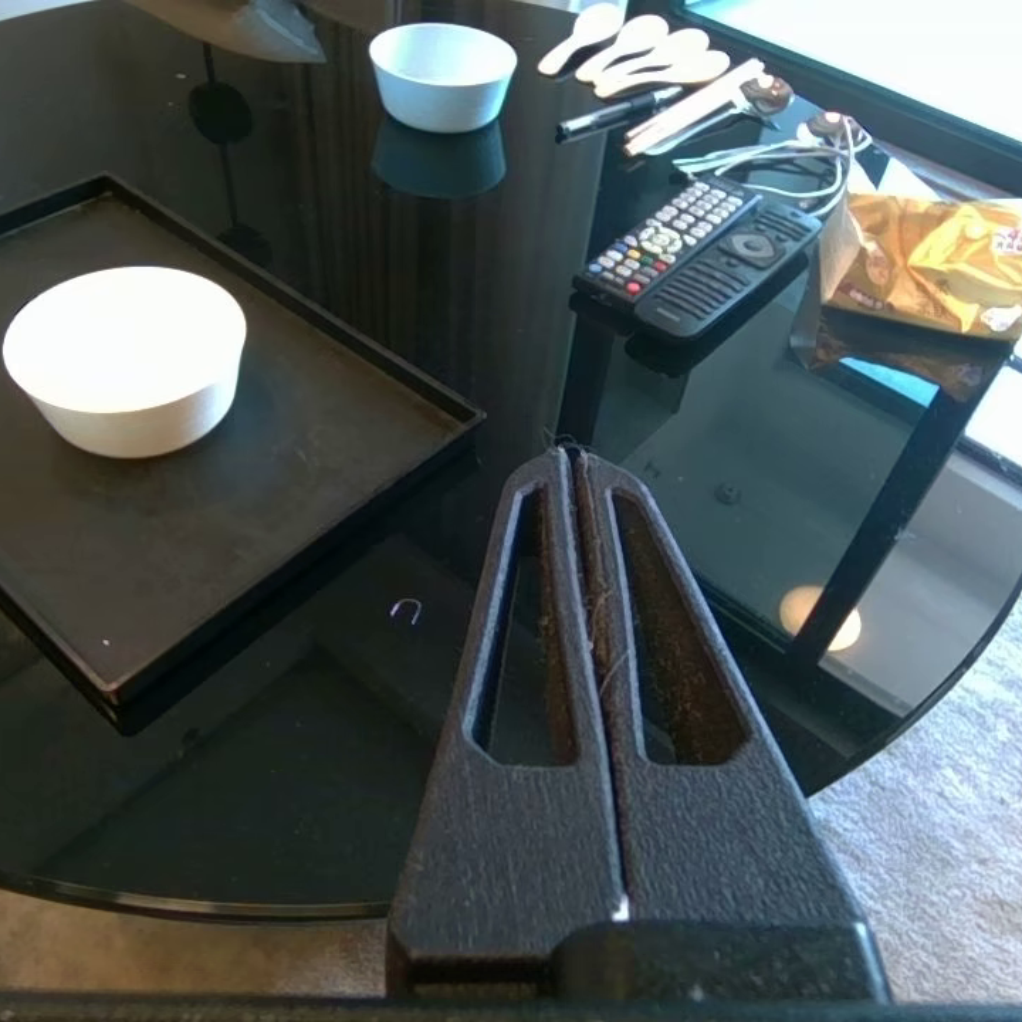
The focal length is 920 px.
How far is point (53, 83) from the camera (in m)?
0.758
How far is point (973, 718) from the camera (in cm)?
97.0
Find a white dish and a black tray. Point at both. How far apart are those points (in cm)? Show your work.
White dish: at (122, 349), depth ≈ 48.5 cm
Black tray: at (122, 551), depth ≈ 44.6 cm
Offset across the image ≈ 10.7 cm
Depth offset = 48.5 − 44.6 = 3.9 cm
Straight-line distance = √(offset across the image² + depth offset²) = √(10.7² + 3.9²) = 11.4 cm
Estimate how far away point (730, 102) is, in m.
0.820
